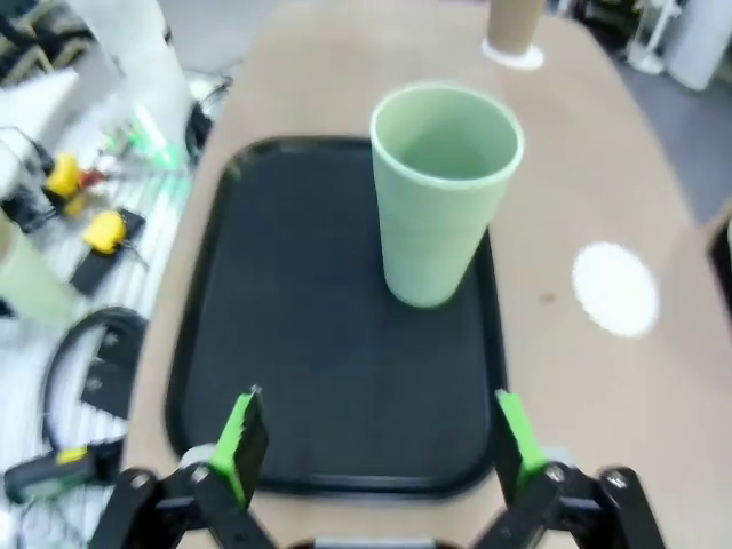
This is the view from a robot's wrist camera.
What's the depth to the green cup at (445, 189)?
A) 36 centimeters B) 11 centimeters C) 20 centimeters
Answer: C) 20 centimeters
Which is at a greater distance from the camera, pixel (138, 159) or the tray at (299, 344)?
A) pixel (138, 159) B) the tray at (299, 344)
Answer: A) pixel (138, 159)
Which object lies further away from the lens, pixel (490, 247) or pixel (302, 410)?
A) pixel (490, 247) B) pixel (302, 410)
Answer: A) pixel (490, 247)
How far away does pixel (669, 229) sit from the point where this was shot?
A) 18 centimeters B) 38 centimeters C) 83 centimeters
Answer: B) 38 centimeters
In this image, is pixel (214, 182) over 20 centimeters away from the camera?
A) No B) Yes
Answer: B) Yes
Which is nearer to us in this shot, pixel (204, 37) or pixel (376, 21)?
A) pixel (376, 21) B) pixel (204, 37)
Answer: A) pixel (376, 21)
How far apart, point to point, are the tray at (299, 344) and the green cup at (445, 189)?
A) 18 centimeters B) 35 centimeters C) 68 centimeters
Answer: A) 18 centimeters
